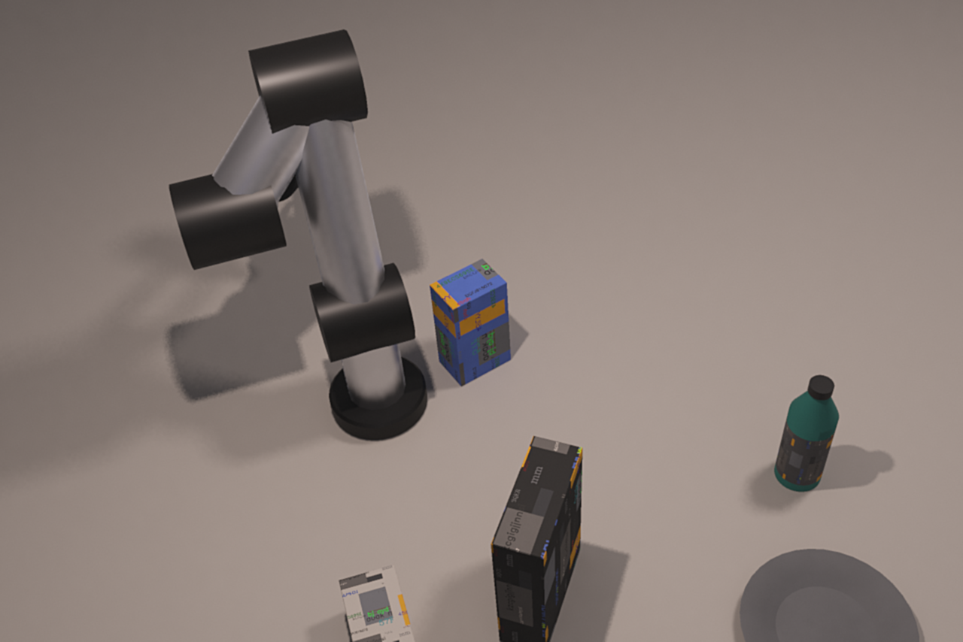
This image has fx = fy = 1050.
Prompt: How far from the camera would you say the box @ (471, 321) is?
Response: 4.8 ft.

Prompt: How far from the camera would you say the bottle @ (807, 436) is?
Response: 4.3 ft.

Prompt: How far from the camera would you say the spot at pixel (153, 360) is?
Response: 5.3 ft.

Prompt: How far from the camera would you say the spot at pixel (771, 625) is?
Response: 4.1 ft.

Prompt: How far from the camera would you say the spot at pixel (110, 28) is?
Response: 7.7 ft.

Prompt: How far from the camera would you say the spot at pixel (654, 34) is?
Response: 7.2 ft.

